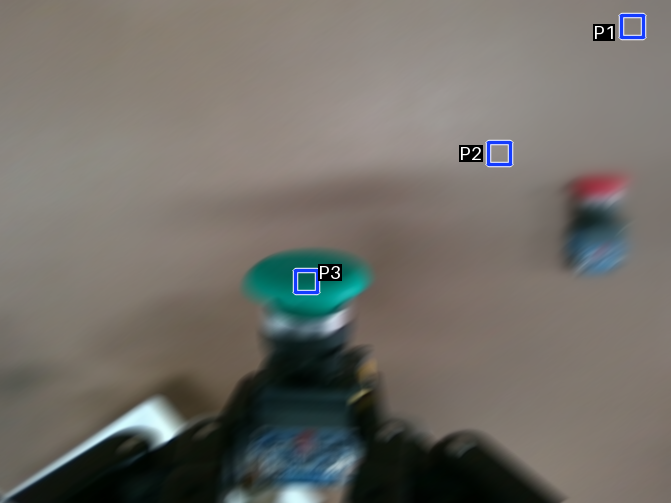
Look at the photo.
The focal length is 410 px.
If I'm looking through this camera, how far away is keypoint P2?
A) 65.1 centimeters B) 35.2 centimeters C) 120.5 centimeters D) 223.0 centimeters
B
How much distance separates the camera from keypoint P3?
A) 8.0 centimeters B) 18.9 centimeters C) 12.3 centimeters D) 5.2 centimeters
C
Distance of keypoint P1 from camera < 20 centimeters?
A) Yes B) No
B
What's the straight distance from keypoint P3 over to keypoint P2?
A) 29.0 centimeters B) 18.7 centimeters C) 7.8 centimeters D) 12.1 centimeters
A
